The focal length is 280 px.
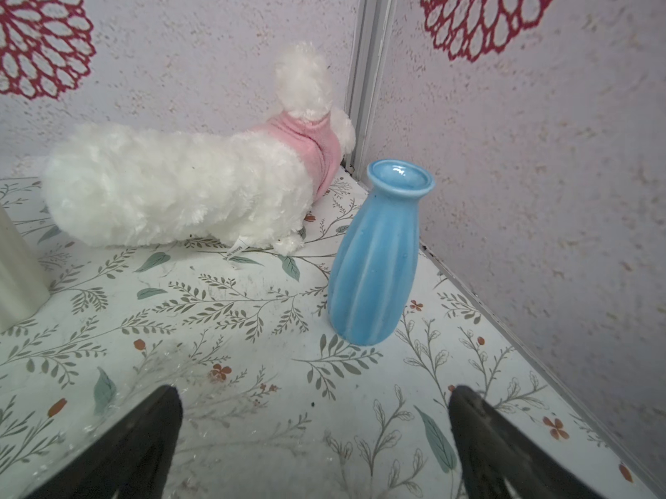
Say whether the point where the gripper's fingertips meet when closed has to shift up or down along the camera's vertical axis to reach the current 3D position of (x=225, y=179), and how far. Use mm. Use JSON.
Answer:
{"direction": "up", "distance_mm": 95}

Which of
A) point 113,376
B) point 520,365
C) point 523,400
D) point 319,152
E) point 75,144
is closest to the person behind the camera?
point 75,144

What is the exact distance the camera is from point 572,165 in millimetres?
251

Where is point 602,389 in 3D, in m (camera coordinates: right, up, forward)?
(0.225, -0.109, 0.252)

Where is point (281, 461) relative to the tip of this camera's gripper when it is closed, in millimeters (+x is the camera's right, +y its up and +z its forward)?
(-24, -65, 65)

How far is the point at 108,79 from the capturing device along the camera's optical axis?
1.167ft

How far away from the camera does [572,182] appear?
0.253 meters

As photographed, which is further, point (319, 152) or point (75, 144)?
point (319, 152)

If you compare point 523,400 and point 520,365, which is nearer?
point 523,400

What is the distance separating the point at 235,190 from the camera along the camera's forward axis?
20.0cm

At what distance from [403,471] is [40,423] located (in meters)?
0.213

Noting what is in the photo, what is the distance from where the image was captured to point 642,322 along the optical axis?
0.226 metres

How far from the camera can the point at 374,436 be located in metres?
0.179

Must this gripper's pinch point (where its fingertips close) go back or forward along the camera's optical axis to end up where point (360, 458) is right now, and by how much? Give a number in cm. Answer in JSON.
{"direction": "forward", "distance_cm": 7.3}

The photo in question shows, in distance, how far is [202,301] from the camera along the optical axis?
0.233m

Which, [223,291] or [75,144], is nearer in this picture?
[75,144]

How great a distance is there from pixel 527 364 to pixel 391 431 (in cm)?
12.9

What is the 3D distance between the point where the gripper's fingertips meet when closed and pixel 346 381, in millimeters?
113

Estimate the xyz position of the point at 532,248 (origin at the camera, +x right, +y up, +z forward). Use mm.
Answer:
(195, 2, 289)

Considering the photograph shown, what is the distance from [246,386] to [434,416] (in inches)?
5.04

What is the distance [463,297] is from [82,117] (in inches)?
20.93

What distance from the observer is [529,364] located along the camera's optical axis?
0.761ft

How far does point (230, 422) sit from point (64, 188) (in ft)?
0.514

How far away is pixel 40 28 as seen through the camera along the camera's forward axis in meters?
0.305

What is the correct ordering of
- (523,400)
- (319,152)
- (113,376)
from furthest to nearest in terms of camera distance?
(319,152), (523,400), (113,376)

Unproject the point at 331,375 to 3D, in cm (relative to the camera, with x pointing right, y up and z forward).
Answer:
(-0.2, -8.5, 20.3)

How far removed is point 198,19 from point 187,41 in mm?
31
